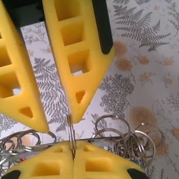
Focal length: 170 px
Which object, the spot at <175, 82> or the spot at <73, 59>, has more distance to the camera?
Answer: The spot at <175, 82>
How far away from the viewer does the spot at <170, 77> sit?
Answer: 12.4 inches
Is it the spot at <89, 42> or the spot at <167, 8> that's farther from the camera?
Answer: The spot at <167, 8>
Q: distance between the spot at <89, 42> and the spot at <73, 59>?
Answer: 0.4 inches
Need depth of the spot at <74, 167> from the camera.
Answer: 2.6 inches
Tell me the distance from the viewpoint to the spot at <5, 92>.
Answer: 3.1 inches
